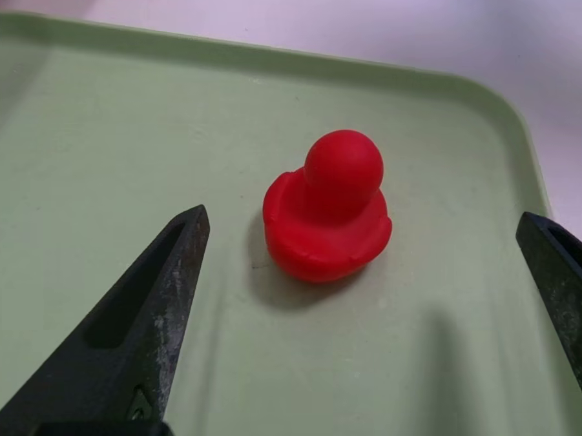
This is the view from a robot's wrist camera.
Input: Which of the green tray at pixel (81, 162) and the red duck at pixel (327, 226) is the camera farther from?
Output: the green tray
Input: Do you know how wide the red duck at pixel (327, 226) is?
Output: ~4.4cm
